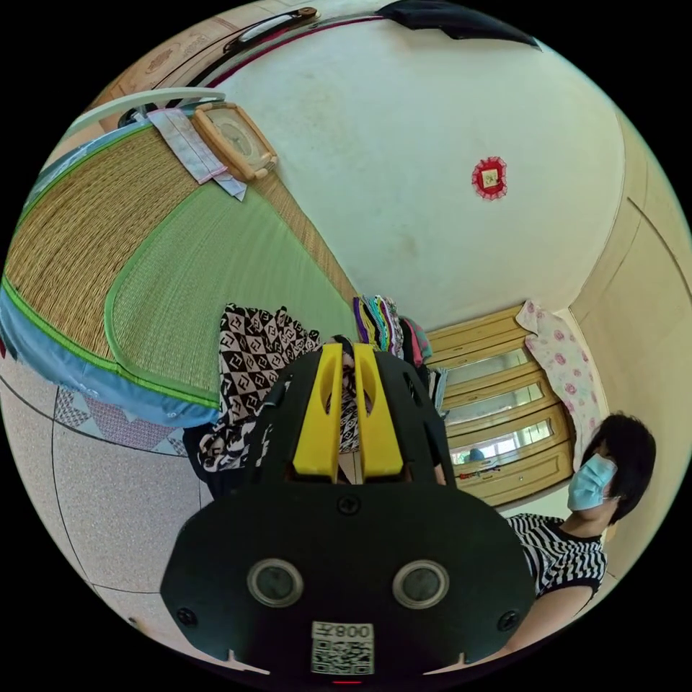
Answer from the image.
(1) For this image, determine the depth of point 491,224.
A) 1.1 m
B) 2.3 m
C) 1.6 m
Solution: A
(2) For this image, determine the depth of point 503,347.
A) 3.3 m
B) 5.9 m
C) 1.0 m
D) 1.8 m
Solution: D
(3) For this image, determine the depth of point 292,197.
A) 7.4 m
B) 1.8 m
C) 0.9 m
D) 3.7 m
Solution: C
